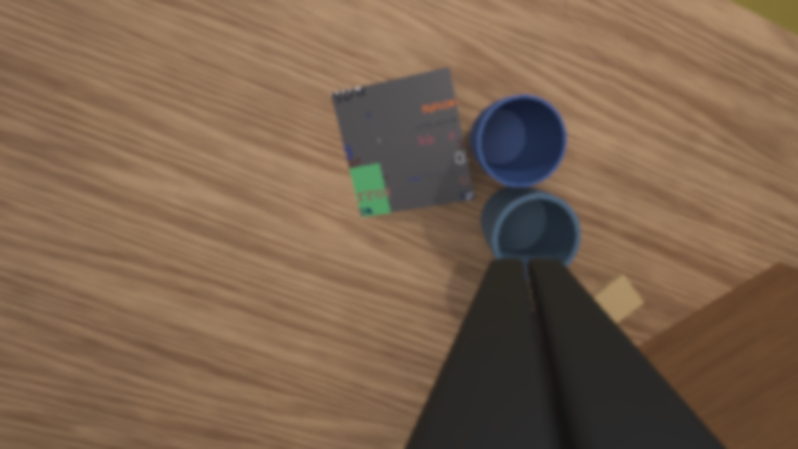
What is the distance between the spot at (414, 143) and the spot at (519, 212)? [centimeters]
10 centimetres
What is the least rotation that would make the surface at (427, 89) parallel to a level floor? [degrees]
18°
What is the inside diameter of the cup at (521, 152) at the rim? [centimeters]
5 centimetres
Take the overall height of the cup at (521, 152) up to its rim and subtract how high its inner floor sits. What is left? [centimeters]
6 centimetres
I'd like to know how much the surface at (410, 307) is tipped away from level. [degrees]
0°
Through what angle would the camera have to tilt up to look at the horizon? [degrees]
77°
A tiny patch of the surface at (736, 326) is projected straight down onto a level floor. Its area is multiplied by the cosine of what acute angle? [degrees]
90°
